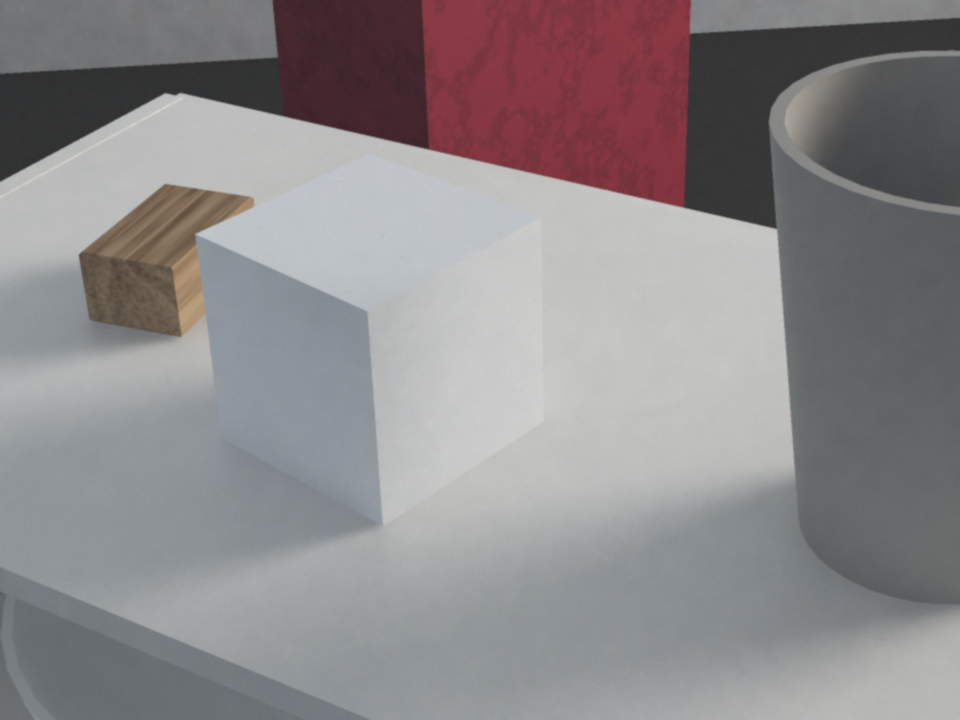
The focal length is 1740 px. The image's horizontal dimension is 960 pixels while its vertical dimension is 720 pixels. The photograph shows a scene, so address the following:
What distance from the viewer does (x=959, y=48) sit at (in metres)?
3.451

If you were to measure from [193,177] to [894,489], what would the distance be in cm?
28.0

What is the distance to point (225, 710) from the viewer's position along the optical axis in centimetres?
52.9

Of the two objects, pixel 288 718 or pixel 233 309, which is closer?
pixel 233 309

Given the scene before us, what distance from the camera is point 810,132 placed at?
1.177 feet

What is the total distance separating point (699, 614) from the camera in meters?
0.360

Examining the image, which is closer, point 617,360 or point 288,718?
point 617,360

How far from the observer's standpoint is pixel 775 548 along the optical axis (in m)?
0.378

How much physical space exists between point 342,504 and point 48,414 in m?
0.086

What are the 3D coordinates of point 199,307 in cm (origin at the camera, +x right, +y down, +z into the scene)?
(-7.6, -1.4, 46.9)

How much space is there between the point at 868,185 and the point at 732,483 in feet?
0.246

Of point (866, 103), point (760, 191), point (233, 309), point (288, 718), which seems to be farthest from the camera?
point (760, 191)

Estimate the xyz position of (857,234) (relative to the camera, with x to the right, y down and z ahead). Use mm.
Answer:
(69, -23, 317)

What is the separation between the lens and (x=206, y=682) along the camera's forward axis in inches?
21.26

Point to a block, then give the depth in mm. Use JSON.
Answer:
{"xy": [155, 260], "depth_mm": 456}

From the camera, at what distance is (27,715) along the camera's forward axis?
1.758 feet

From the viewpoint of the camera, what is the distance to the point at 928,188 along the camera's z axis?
0.377 metres

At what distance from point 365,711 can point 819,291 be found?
120 millimetres
